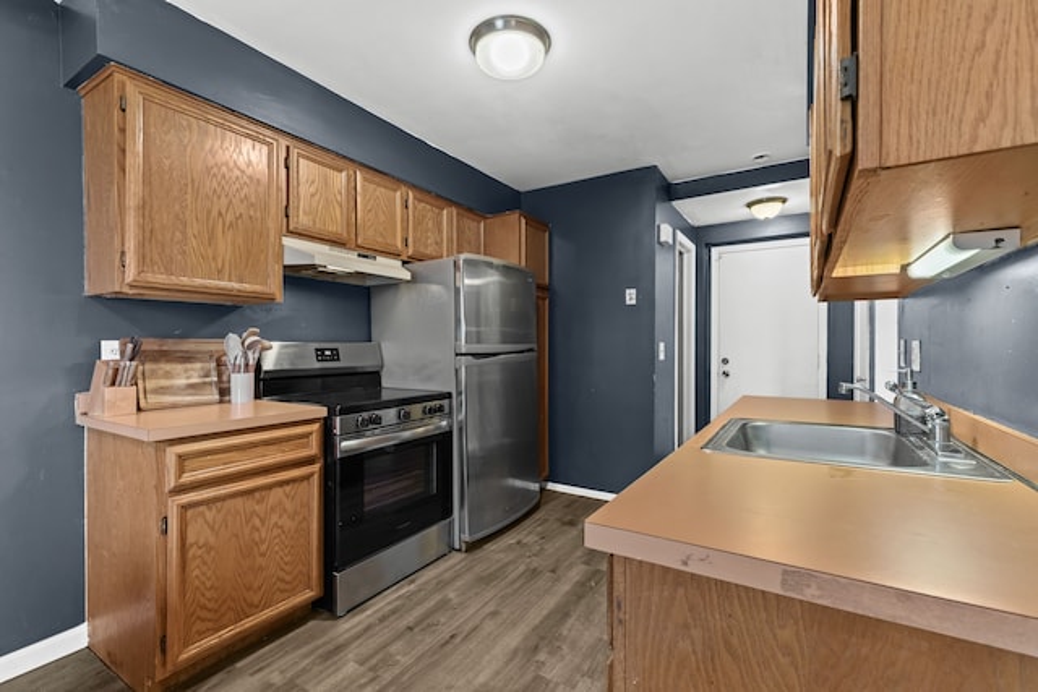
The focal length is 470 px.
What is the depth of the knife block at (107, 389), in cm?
175.0
